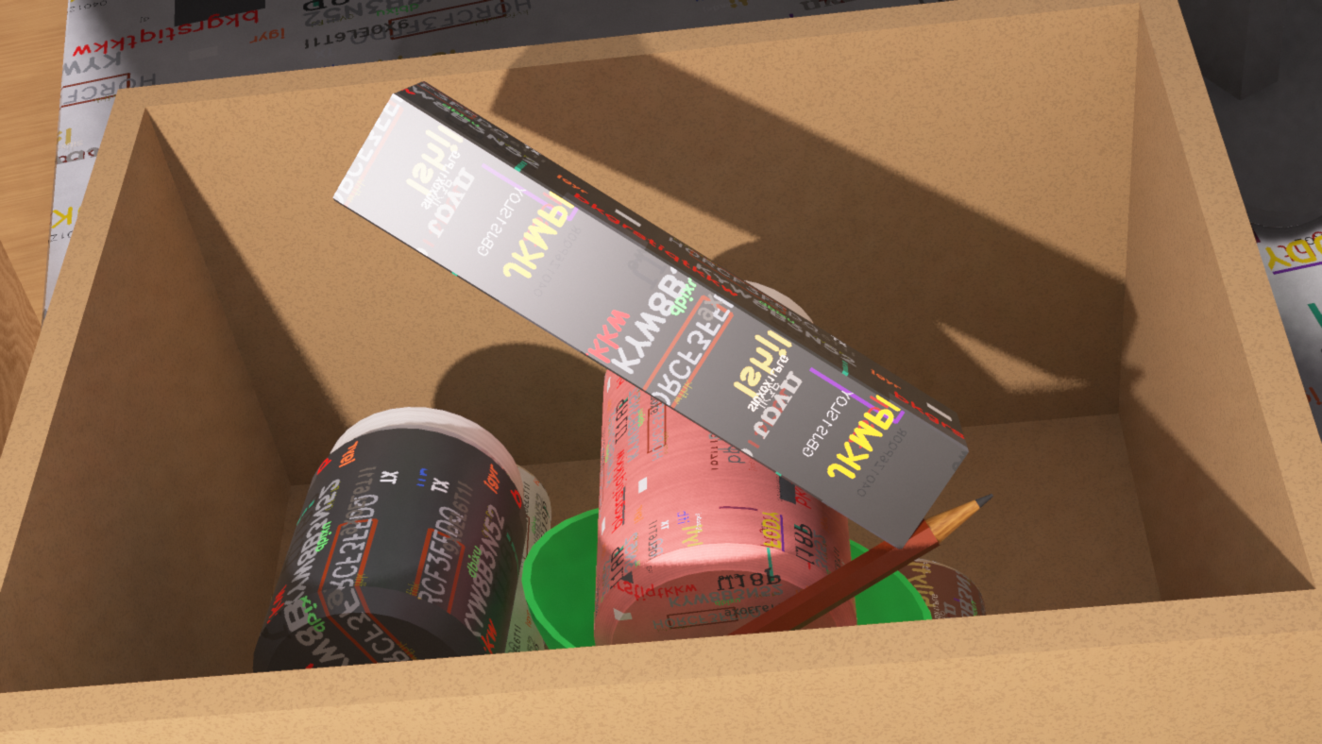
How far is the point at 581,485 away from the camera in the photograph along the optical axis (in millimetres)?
885

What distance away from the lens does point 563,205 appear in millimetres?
601

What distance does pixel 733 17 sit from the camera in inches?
44.49

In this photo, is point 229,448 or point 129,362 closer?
point 129,362

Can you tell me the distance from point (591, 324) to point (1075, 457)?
32.7cm

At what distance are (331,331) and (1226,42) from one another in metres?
0.473

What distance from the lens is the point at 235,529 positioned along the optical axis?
0.820 meters

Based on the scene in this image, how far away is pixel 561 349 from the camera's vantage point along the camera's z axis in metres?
0.847

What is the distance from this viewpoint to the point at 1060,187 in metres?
0.785

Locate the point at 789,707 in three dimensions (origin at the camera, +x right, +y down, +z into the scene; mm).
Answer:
(35, 92, 544)

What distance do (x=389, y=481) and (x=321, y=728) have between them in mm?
152

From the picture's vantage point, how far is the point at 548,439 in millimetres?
887

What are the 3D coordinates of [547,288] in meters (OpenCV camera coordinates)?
(-0.035, -0.025, 0.607)

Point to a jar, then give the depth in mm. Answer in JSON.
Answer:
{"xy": [400, 549], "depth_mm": 660}

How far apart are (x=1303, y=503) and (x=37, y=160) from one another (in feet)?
6.122

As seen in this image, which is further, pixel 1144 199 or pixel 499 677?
pixel 1144 199

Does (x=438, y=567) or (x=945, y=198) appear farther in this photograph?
(x=945, y=198)

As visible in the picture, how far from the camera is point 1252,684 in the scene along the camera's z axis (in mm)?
538
